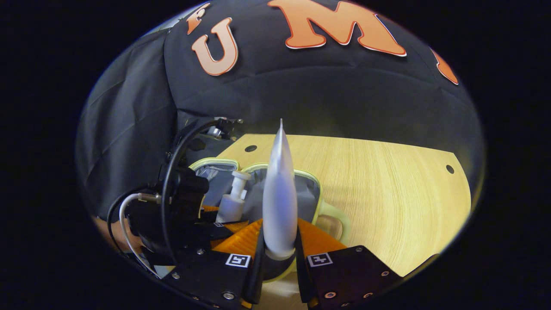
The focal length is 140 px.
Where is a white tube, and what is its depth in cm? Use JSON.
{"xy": [280, 211], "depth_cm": 9.6}
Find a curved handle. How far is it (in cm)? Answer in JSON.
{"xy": [328, 210], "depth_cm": 23.4}
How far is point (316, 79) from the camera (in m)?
0.332
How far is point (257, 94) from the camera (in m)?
0.455
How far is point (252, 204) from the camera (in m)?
0.316
